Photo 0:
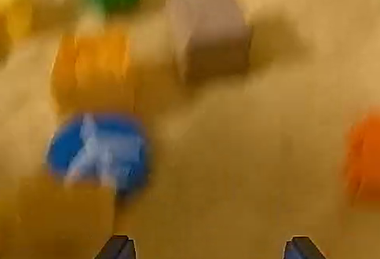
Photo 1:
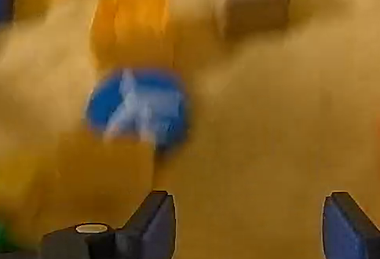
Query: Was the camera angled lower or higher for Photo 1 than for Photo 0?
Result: lower
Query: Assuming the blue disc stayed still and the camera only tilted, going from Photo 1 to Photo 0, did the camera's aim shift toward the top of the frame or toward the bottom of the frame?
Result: toward the top of the frame
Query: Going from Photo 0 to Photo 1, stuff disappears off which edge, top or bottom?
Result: top
